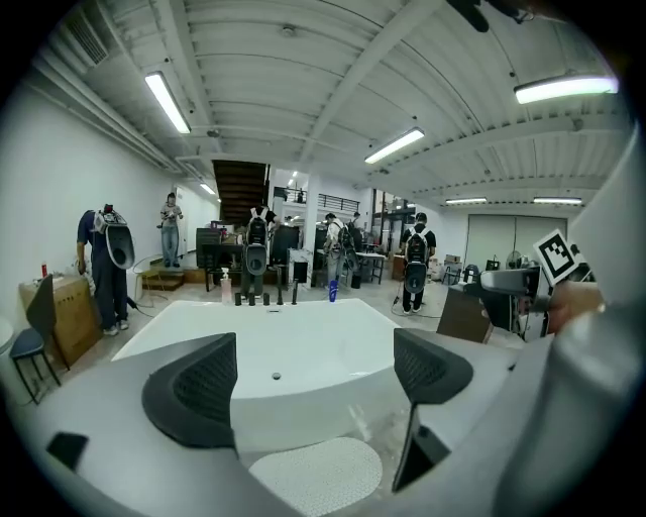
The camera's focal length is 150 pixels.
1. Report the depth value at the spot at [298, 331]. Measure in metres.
Around 0.79 m.
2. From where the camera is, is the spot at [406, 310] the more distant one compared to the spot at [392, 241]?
No.
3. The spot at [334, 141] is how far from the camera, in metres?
Around 2.42 m.
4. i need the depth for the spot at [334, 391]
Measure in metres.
Around 0.45 m.
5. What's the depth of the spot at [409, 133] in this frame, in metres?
Around 1.48 m.
